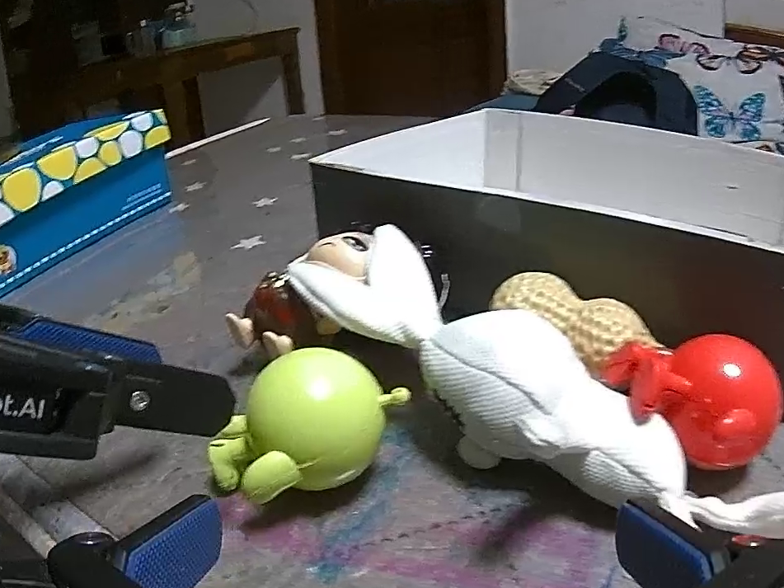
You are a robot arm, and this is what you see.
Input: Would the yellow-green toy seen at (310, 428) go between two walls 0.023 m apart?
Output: no
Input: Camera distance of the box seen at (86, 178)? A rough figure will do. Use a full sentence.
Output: Along the camera's viewing axis, the box seen at (86, 178) is 0.45 m out.
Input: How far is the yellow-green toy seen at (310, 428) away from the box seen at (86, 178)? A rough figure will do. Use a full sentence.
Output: The real-world distance between the yellow-green toy seen at (310, 428) and the box seen at (86, 178) is approximately 0.39 m.
